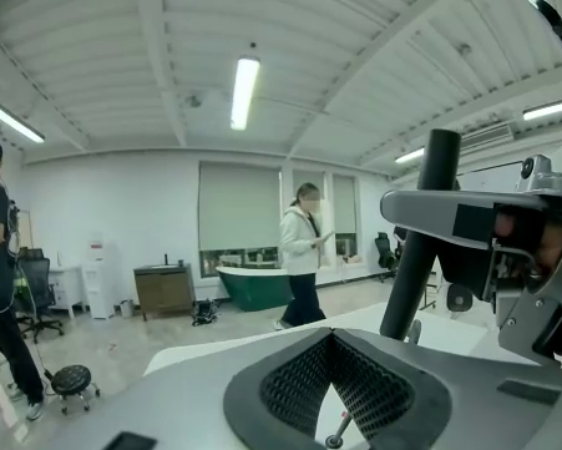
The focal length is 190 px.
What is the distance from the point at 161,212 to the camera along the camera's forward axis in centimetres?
306.1

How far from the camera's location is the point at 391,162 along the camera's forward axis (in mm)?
3867

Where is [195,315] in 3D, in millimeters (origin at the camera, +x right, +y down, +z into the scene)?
(-1225, 1215, 2430)

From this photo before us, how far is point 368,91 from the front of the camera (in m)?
1.901

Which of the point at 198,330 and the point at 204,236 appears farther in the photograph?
the point at 204,236

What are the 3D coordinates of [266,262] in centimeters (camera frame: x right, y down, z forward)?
(-29.7, 71.1, 362.4)

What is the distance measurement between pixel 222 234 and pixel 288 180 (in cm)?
160.8

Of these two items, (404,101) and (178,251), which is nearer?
(404,101)

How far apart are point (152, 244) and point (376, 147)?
444.9 cm

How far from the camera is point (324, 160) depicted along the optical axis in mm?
3722

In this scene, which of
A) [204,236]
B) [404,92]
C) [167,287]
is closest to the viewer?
[404,92]

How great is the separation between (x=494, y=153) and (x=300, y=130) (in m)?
3.408

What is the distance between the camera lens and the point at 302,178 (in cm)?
385.1

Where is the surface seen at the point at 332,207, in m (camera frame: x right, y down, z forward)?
(1.079, -0.385, 3.931)

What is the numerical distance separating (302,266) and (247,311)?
5.070 feet

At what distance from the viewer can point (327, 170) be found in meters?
3.974

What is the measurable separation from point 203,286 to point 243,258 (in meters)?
0.843

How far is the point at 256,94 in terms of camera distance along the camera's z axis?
7.085 feet

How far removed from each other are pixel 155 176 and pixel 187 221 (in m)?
0.959

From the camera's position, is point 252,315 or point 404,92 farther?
point 252,315

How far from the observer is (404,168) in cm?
408.8

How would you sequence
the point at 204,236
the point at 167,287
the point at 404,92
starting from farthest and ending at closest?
1. the point at 204,236
2. the point at 167,287
3. the point at 404,92

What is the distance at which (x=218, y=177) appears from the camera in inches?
135.81
